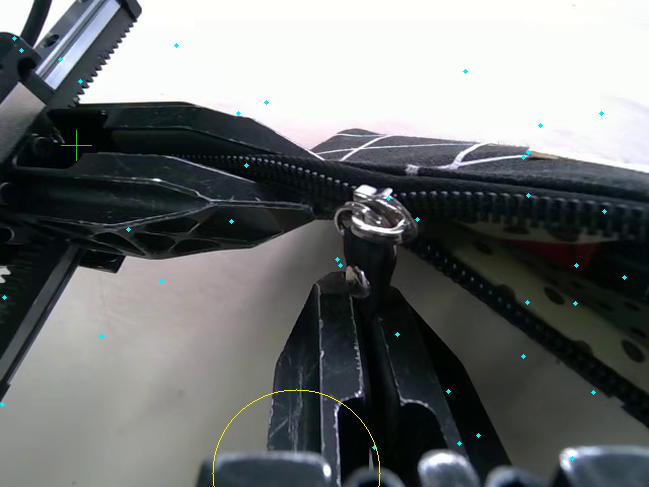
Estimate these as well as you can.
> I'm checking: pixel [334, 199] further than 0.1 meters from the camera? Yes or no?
No
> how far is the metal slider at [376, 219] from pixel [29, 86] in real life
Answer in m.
~0.086 meters
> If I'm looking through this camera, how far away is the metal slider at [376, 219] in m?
~0.069 meters
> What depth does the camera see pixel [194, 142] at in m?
~0.079 meters
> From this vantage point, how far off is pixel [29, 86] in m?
~0.092 meters
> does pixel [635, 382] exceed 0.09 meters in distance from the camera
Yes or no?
No
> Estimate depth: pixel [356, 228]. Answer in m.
~0.070 meters
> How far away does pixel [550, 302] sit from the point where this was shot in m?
~0.068 meters
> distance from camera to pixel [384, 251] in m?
~0.071 meters
